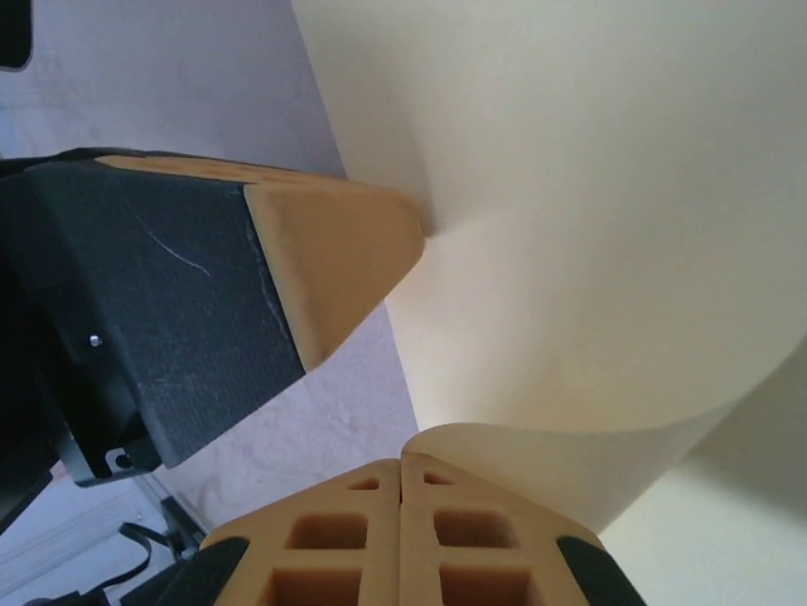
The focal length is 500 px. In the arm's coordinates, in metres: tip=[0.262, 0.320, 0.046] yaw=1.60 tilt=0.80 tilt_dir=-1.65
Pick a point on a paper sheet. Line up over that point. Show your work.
Paper sheet: at (600, 157)
Where the gripper would land: (510, 405)
Gap right in the image ~ 0.014 m
Gap up in the image ~ 0.058 m
Image right, in the arm's axes = (cos(yaw), sin(yaw)) = (cos(1.60), sin(1.60)) = (-0.029, 1.000)
Image up, in the arm's axes = (-sin(yaw), cos(yaw)) = (-1.000, -0.029)
Move = gap right * image right + gap up * image up = 0.014 * (-0.029, 1.000) + 0.058 * (-1.000, -0.029) = (-0.058, 0.012) m
New position = tip + move = (0.262, 0.320) + (-0.058, 0.012) = (0.204, 0.332) m
Length of the move = sqrt((-0.058)**2 + 0.012**2) = 0.059 m
Lined up to begin with (within 0.02 m)? 0.059 >= 0.02, so no
